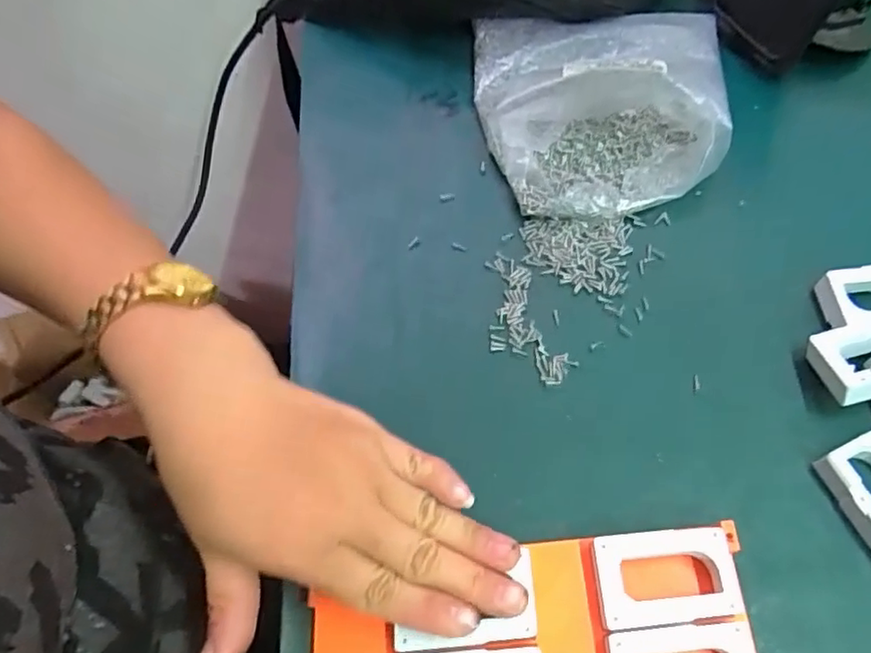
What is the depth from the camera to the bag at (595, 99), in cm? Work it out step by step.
Edge pixels: (476, 111), (730, 111)
Real size across the line of sight ≈ 15.8 cm
Size in the image = 730 − 476 = 254 px
Focal length ≈ 610 px
Depth = focal length × real size / size in the image = 610 × 15.8 / 254 = 37.9 cm
